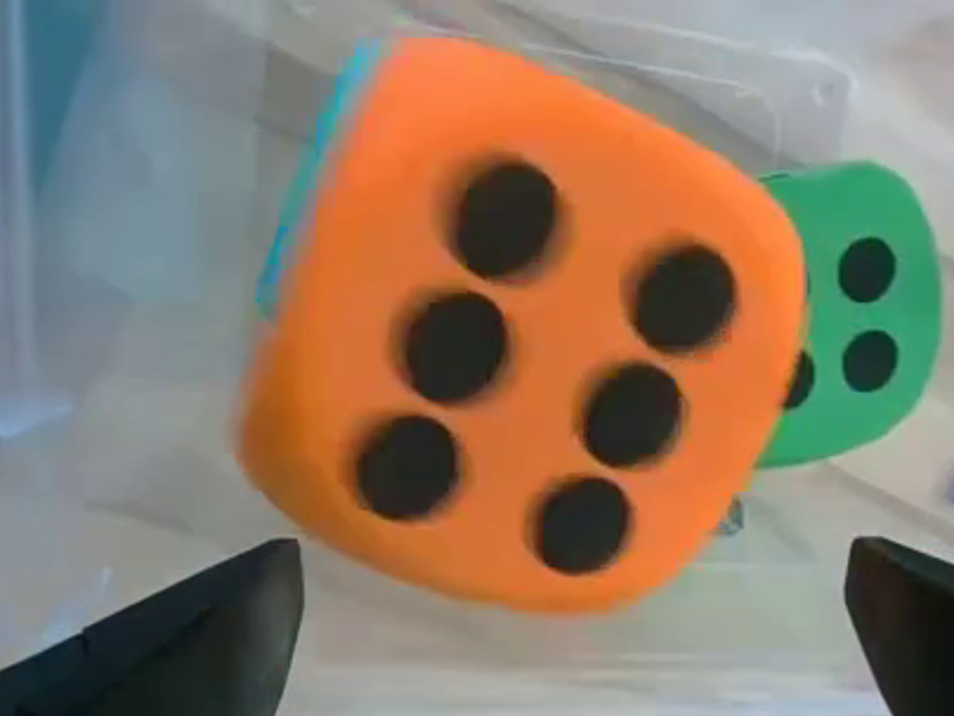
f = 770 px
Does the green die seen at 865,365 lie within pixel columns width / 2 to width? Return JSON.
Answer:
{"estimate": "yes"}
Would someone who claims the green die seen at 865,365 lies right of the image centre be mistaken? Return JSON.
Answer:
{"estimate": "no"}
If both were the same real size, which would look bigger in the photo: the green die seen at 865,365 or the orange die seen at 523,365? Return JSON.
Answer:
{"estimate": "the orange die"}
